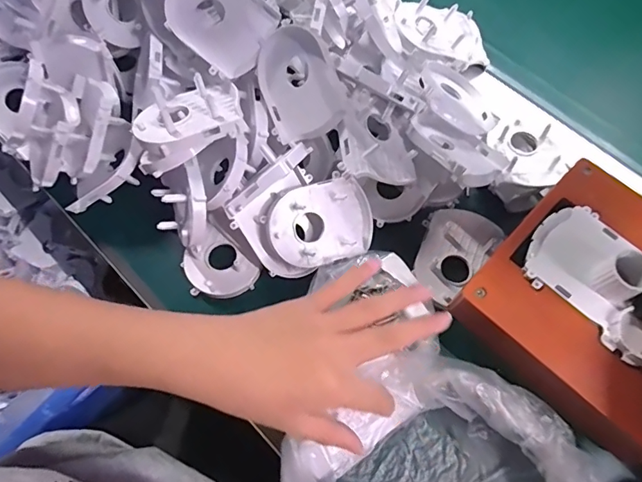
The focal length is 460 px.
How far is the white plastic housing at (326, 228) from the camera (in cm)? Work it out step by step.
Edges: (270, 241), (370, 208)
Physical size ~ 8.6 cm
Size in the image = sqrt((370 - 270)**2 + (241 - 208)**2) = 105 px
Depth = focal length * physical size / size in the image = 460 * 8.6 / 105 = 37.7 cm
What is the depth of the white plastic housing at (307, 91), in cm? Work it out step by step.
Edges: (280, 27), (320, 136)
Physical size ~ 9.1 cm
Size in the image = sqrt((320 - 280)**2 + (136 - 27)**2) = 116 px
Depth = focal length * physical size / size in the image = 460 * 9.1 / 116 = 36.1 cm
